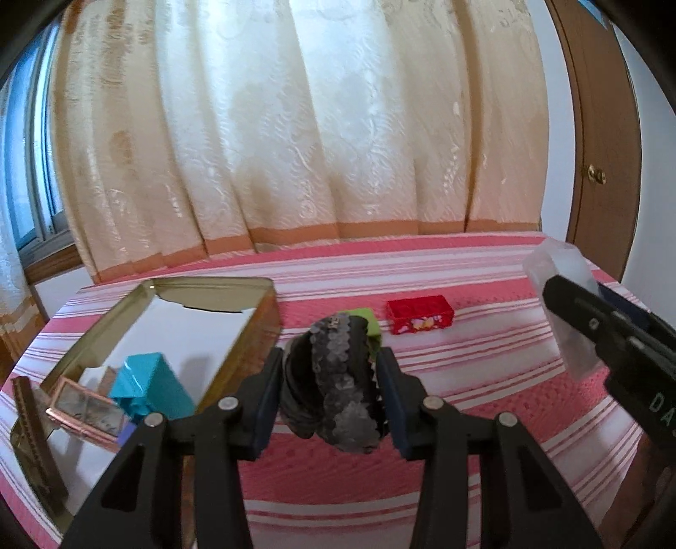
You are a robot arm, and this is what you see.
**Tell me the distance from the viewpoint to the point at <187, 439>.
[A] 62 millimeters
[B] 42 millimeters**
A

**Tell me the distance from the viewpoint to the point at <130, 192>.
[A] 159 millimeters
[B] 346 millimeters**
B

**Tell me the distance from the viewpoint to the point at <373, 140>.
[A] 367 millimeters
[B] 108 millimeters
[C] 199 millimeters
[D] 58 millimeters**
A

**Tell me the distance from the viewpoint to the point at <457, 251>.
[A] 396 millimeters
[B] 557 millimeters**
A

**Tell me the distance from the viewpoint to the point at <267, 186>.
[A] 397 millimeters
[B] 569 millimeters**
A

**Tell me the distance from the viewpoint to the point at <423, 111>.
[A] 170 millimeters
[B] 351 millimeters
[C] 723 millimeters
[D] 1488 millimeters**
B

